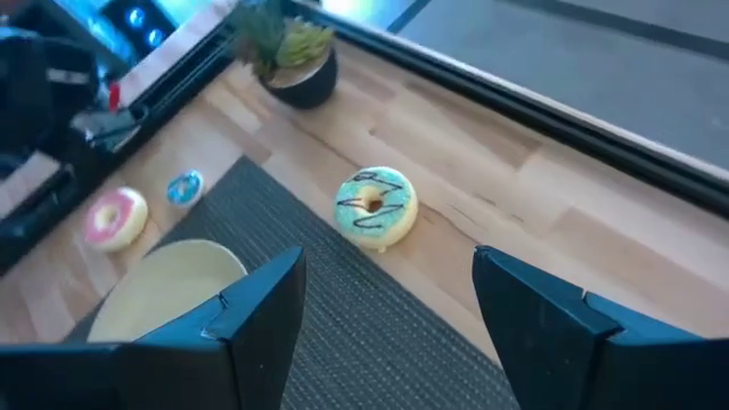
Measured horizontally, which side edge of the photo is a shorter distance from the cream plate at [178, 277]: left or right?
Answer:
Left
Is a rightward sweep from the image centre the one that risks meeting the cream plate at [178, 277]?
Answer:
No
